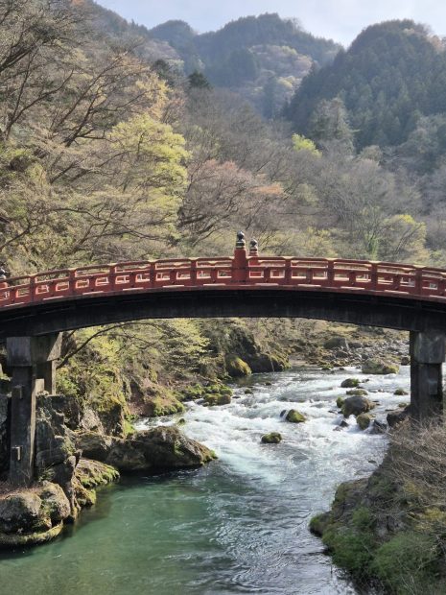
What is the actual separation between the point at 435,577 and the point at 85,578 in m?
9.11

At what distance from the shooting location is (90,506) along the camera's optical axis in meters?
20.7

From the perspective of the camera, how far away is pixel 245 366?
141ft

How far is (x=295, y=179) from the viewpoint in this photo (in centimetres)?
6178

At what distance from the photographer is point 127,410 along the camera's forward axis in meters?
30.2

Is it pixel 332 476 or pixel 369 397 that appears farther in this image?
pixel 369 397

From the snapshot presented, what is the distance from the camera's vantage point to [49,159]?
2981 cm

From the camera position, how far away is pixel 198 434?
28.6m

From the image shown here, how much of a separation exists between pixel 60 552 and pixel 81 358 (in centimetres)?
1117

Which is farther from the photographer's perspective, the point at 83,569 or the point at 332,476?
the point at 332,476

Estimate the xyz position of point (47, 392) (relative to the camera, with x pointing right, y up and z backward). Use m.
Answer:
(-6.36, -3.42, -21.64)

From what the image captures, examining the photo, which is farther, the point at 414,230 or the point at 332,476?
the point at 414,230

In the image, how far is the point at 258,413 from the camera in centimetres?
3183

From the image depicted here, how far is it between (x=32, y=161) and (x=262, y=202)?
19.8m

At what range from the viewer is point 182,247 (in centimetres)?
3662

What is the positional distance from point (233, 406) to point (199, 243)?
11106 mm

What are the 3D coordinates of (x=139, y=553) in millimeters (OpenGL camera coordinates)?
(-2472, -7573, -17688)

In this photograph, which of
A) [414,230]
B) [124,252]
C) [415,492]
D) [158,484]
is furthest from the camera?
[414,230]

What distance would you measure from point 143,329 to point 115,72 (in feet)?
48.9

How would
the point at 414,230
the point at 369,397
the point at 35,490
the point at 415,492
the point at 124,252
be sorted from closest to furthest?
the point at 415,492, the point at 35,490, the point at 124,252, the point at 369,397, the point at 414,230

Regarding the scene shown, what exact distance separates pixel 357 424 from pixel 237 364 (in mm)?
14582

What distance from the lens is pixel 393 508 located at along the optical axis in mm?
15867

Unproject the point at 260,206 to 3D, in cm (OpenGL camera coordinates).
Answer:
(278, 673, -4434)
